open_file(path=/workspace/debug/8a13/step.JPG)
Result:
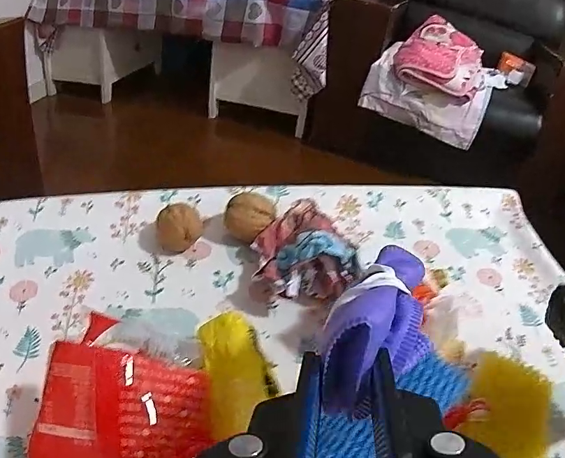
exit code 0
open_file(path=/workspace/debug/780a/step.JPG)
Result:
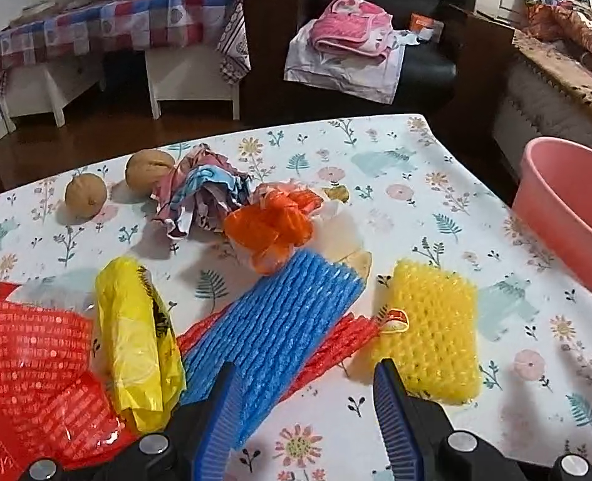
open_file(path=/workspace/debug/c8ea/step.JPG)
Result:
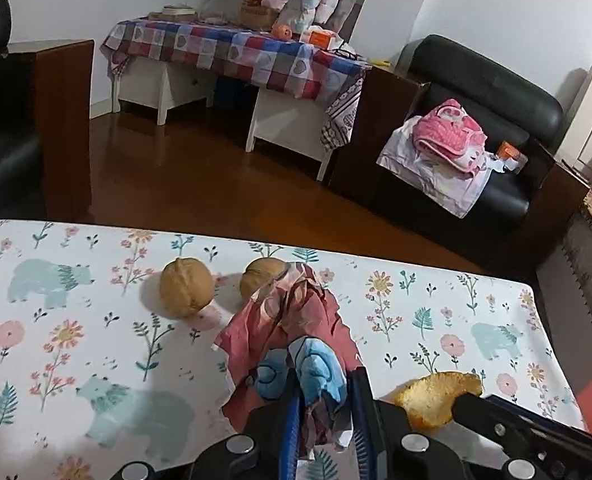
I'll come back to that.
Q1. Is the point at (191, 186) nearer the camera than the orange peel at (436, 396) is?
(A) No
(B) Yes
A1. A

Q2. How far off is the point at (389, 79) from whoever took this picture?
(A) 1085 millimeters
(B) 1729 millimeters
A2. A

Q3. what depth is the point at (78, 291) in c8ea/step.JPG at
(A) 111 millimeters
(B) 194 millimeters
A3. B

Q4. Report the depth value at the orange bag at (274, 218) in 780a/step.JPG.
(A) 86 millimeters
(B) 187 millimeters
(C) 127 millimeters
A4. B

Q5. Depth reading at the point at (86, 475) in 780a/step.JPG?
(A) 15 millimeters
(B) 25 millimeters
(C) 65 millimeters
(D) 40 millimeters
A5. C

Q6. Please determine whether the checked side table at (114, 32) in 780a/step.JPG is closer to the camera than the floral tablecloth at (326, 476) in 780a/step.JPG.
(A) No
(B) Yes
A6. A

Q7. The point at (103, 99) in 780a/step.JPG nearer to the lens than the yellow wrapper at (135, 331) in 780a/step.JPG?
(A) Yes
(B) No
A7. B

